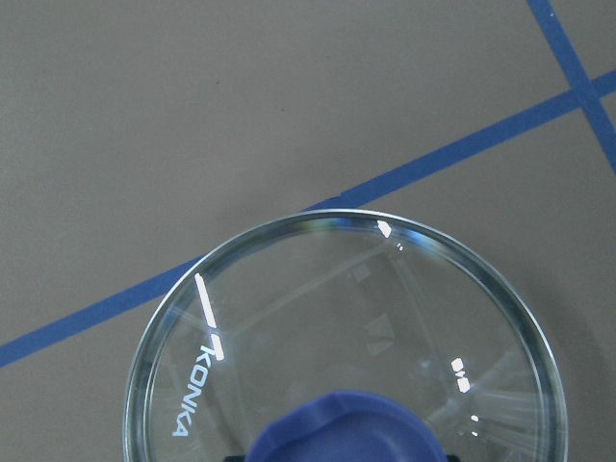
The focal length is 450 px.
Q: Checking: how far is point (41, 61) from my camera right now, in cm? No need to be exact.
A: 23cm.
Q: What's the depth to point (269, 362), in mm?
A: 217mm.
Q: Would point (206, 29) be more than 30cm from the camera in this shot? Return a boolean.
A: False
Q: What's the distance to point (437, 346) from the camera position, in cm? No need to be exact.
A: 21cm.
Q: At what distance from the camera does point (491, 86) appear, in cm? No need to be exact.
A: 22cm.
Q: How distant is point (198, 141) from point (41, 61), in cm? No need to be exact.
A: 9cm.
